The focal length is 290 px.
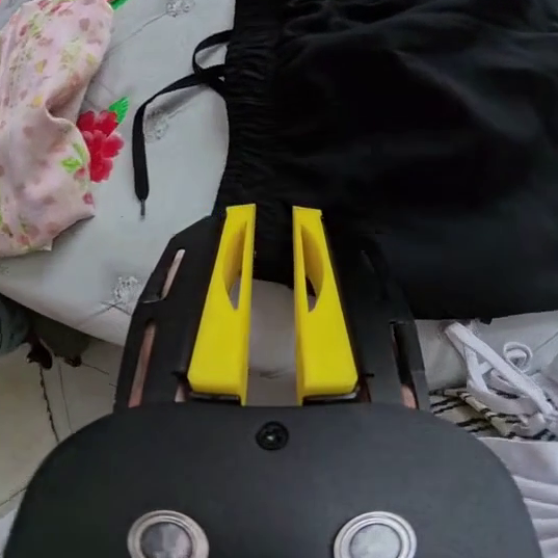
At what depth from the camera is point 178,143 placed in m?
0.228

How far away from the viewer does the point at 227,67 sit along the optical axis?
0.664 ft

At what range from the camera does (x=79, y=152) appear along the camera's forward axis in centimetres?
21.1

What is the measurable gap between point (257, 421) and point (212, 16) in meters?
0.334

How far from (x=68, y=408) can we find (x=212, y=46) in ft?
5.945

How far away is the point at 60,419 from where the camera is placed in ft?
4.269

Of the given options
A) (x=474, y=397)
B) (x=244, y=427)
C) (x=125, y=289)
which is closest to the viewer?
(x=244, y=427)

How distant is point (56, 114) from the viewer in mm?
199

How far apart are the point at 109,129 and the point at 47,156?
7.3 cm

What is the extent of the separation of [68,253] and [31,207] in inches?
2.46

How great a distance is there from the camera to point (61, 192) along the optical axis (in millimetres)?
211

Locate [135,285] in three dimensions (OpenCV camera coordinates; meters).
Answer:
(-0.127, 0.010, 0.244)

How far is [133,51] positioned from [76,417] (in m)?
1.729

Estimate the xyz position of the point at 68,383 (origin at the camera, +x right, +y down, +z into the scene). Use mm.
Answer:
(-1096, 617, 1285)

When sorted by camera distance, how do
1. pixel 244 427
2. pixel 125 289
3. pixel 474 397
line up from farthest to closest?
pixel 125 289
pixel 474 397
pixel 244 427

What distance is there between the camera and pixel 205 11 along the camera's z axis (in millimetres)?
208

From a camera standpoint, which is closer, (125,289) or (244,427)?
(244,427)

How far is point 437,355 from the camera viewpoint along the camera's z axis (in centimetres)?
22.5

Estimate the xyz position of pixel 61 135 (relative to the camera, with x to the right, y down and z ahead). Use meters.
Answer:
(-0.198, -0.116, 0.195)

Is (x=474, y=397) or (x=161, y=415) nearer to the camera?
(x=161, y=415)

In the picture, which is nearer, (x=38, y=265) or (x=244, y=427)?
(x=244, y=427)

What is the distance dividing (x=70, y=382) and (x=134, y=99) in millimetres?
1603

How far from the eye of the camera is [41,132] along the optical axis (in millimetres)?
172
